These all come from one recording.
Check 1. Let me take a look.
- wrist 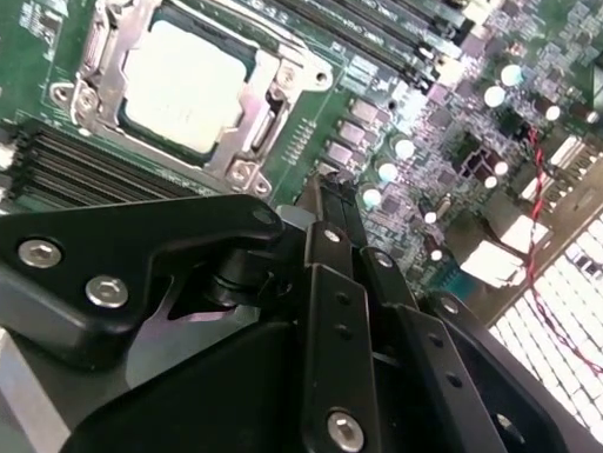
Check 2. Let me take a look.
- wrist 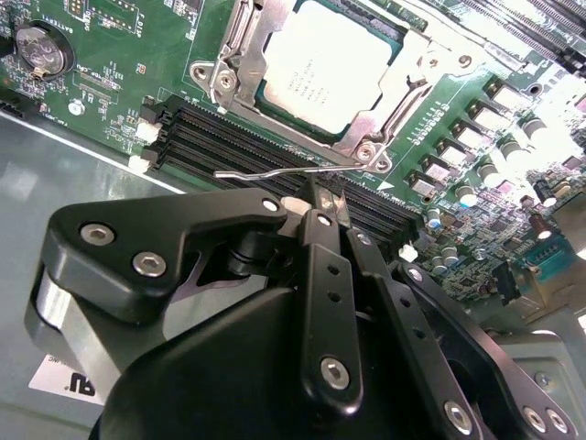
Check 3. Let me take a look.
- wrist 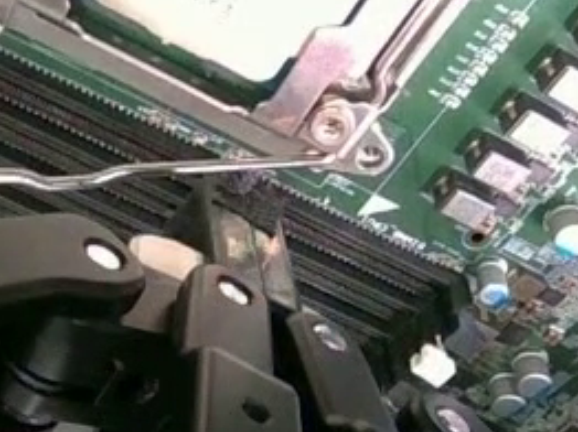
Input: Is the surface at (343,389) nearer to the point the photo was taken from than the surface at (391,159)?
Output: Yes.
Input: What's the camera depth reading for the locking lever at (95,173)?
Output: About 18.6 cm.
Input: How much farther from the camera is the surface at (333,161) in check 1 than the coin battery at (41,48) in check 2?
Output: 5.3 cm.
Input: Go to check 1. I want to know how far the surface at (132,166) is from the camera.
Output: About 20.8 cm.
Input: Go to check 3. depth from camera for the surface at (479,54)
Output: About 17.3 cm.
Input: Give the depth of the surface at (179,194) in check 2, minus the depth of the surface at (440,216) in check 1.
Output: -12.8 cm.
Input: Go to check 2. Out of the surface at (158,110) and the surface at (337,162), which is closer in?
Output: The surface at (158,110).
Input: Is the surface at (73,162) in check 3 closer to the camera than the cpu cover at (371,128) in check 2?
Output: No.
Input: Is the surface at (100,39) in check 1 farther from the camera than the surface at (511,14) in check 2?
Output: Yes.
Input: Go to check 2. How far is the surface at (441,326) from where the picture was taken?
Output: About 10.6 cm.
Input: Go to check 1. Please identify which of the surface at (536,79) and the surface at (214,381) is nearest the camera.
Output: The surface at (214,381).
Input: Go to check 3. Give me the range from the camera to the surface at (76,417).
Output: About 10.9 cm.
